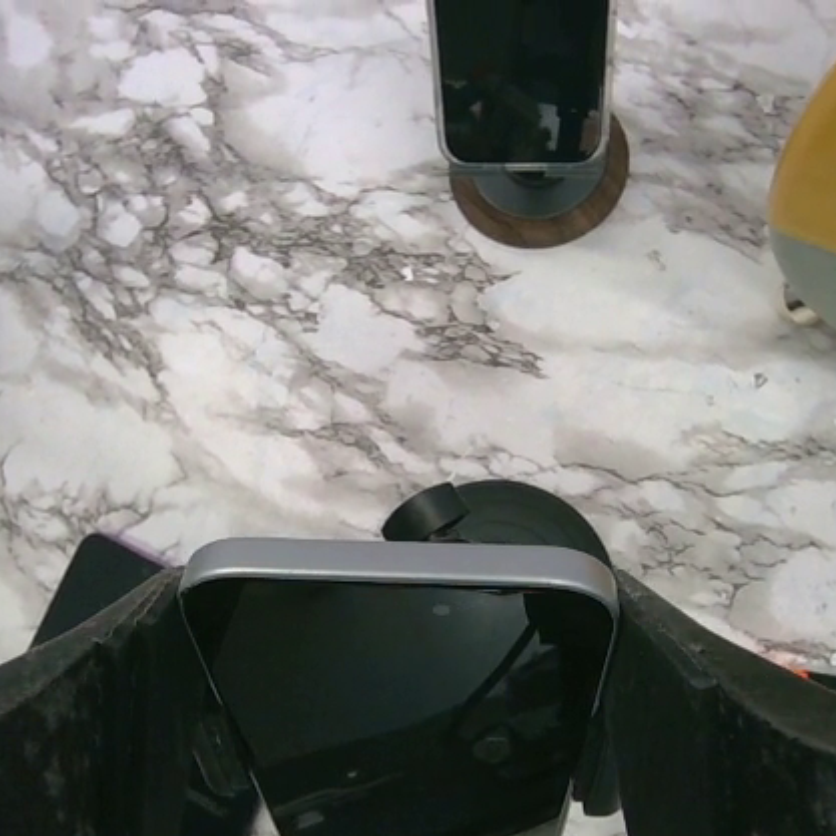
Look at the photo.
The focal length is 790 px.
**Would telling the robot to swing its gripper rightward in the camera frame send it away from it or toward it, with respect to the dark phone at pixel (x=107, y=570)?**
away from it

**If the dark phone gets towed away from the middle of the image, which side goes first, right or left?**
left

